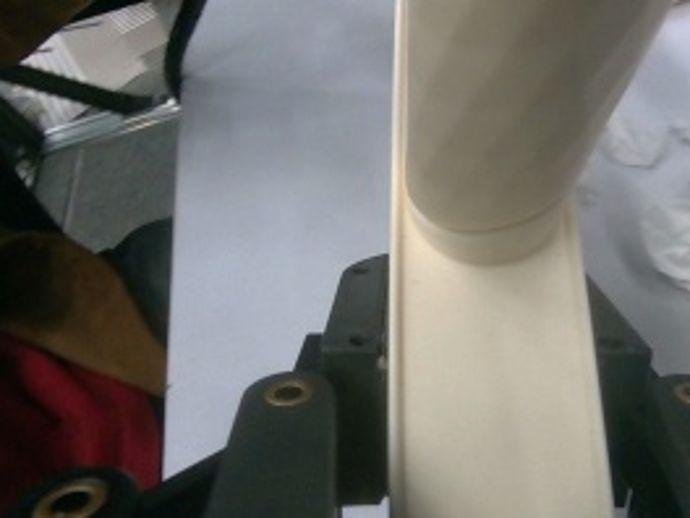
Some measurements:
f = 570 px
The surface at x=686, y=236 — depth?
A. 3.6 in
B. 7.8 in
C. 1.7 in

B

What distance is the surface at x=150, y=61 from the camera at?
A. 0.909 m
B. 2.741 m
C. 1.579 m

C

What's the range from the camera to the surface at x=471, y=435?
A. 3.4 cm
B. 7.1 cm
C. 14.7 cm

B

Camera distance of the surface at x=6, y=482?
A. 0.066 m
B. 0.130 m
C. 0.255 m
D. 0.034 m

C

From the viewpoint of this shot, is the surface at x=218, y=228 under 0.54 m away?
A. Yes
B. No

A

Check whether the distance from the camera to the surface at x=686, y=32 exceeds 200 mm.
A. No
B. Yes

B

